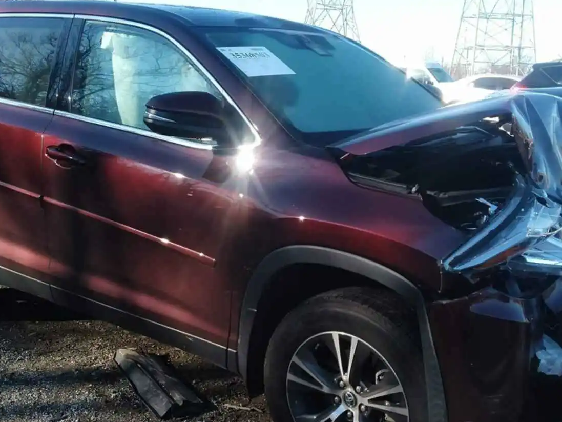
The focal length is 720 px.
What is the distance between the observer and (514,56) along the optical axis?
2141 inches

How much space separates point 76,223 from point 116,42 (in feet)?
2.97

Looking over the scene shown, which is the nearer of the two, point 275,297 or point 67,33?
point 275,297

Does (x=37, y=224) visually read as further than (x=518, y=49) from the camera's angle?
No

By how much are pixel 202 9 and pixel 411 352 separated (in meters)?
2.23

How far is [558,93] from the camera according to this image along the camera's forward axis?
345 cm

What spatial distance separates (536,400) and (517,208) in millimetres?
686

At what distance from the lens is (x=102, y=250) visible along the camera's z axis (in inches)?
137

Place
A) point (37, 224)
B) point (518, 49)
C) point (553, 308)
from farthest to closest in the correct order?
point (518, 49)
point (37, 224)
point (553, 308)

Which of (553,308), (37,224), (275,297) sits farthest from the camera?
(37,224)

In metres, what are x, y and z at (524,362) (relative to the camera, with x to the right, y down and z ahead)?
(0.78, 0.49, 2.30)

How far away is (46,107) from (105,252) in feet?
2.82

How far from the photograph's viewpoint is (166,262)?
325 centimetres

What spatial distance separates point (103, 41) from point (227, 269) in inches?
55.1

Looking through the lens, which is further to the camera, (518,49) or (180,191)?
(518,49)

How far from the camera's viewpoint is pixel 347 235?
105 inches

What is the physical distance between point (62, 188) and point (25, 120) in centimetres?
48

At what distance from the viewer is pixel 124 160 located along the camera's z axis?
3.34m

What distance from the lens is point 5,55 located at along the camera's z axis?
4.06m

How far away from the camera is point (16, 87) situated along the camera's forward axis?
394cm

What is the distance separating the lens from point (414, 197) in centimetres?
262

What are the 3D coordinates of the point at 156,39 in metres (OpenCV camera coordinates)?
(-0.59, -0.81, 3.45)

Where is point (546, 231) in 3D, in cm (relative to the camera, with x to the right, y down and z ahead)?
(96, 7, 259)
